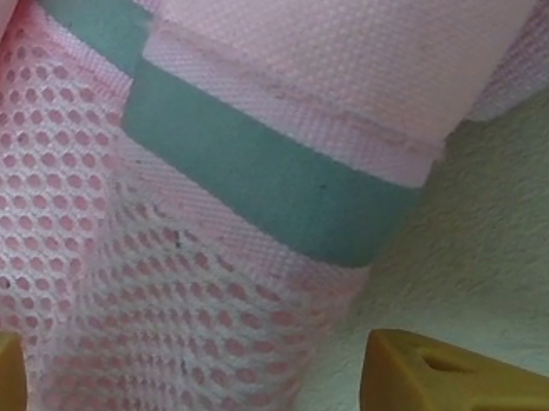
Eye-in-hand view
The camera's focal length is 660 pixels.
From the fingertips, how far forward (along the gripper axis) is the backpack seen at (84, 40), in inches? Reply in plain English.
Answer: The backpack lies ahead of the gripper tips, along the gripper axis, by 0.8 inches.
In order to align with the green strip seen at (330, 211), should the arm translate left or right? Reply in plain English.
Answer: With respect to the fingers, the green strip seen at (330, 211) is located on the right.
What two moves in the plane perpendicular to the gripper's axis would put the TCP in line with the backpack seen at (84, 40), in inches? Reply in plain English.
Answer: The sideways and vertical offset from the gripper's axis to the backpack seen at (84, 40) is 0.7 inches to the left and 1.7 inches up.
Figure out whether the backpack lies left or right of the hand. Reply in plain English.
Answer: Horizontally, the backpack is offset from the gripper to the left.
